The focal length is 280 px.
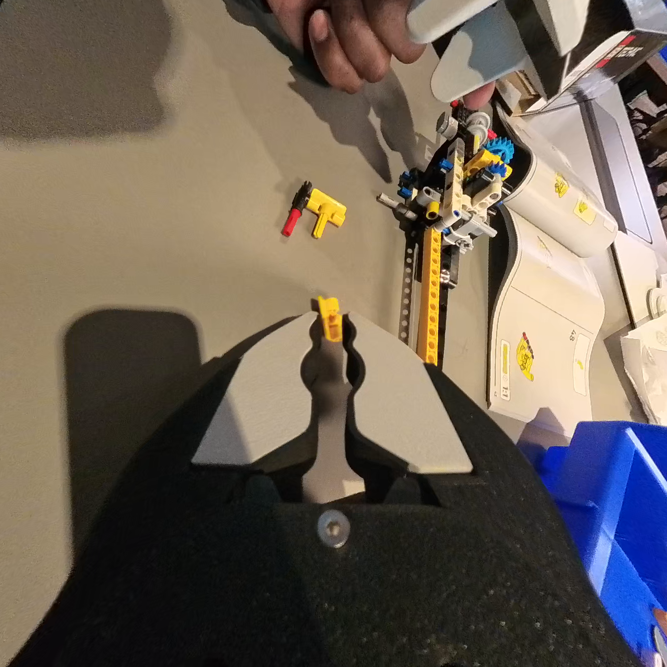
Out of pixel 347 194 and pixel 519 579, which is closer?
pixel 519 579

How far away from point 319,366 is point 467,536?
4.33 inches

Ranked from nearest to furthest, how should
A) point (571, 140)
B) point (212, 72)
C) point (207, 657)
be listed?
point (207, 657) → point (212, 72) → point (571, 140)

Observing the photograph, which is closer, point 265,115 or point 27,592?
point 27,592

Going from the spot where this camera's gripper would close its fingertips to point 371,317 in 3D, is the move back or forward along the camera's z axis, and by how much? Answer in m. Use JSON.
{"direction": "forward", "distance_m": 0.031}

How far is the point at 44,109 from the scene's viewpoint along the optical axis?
126mm

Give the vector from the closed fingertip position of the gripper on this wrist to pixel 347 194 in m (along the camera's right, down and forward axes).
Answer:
(0.010, -0.086, 0.047)

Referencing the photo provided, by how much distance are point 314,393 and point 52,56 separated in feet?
0.67

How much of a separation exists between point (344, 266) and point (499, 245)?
16.7 centimetres

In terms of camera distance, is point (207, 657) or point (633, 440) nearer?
point (207, 657)

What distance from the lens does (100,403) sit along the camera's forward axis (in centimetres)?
11.0

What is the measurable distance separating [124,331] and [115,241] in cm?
4.2

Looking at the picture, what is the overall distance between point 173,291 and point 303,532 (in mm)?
120

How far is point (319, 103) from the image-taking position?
0.656 ft

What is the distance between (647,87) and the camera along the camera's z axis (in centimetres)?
169.3

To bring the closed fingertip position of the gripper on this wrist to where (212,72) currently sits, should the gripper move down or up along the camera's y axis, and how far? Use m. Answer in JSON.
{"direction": "up", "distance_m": 0.148}

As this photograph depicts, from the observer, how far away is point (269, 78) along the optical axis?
7.29 inches

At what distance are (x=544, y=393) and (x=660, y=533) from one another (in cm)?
10.8

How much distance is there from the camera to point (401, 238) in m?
0.20

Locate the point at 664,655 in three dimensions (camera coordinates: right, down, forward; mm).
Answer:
(246, 240, 209)

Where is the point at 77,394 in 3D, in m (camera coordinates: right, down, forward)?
(-0.099, 0.023, 0.108)

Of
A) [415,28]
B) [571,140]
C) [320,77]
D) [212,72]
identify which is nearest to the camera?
[415,28]

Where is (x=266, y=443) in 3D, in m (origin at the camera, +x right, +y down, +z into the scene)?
(-0.016, 0.027, 0.068)

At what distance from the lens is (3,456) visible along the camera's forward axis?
96mm

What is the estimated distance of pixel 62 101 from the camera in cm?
13.0

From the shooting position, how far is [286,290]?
0.510ft

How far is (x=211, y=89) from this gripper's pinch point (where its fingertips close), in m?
0.15
